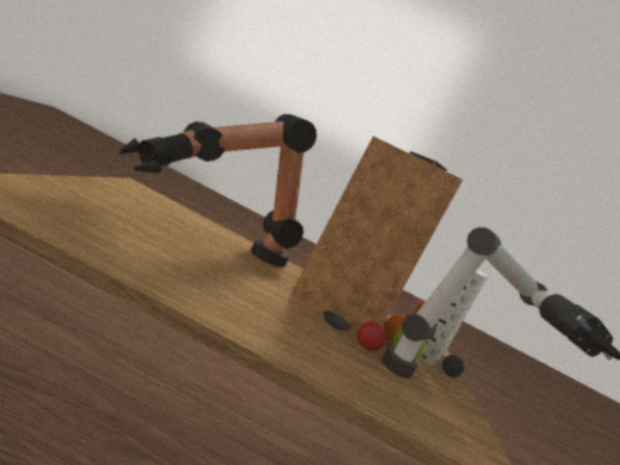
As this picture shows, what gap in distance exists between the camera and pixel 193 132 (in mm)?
1138

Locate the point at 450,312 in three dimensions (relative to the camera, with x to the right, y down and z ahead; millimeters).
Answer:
(367, 208, 1090)

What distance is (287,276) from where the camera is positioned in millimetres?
1245

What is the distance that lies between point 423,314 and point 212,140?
2.326ft

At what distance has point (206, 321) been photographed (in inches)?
29.24

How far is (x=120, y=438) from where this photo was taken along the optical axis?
4.092ft

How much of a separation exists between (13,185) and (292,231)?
0.68 meters

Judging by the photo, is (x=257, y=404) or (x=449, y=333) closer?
(x=449, y=333)

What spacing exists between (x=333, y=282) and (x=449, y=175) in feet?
1.29

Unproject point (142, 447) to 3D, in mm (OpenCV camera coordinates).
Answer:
(-481, 618, 1251)

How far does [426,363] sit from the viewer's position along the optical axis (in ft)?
3.61

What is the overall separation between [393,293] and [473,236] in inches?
10.29

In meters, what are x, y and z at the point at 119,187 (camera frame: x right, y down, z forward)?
(-0.566, -0.135, 1.273)

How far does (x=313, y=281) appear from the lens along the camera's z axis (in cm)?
110.0

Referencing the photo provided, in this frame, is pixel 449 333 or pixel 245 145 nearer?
pixel 449 333

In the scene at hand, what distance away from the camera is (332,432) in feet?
5.81

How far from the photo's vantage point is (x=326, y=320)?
101.3cm

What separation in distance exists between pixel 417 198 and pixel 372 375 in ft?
1.42

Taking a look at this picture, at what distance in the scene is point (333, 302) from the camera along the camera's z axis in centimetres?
108.9

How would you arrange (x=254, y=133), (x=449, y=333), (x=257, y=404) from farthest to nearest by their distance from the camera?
(x=257, y=404) → (x=254, y=133) → (x=449, y=333)

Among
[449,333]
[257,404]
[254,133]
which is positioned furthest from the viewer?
[257,404]

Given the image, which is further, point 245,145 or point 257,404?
point 257,404

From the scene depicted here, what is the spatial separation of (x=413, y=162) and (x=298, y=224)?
1.352 ft
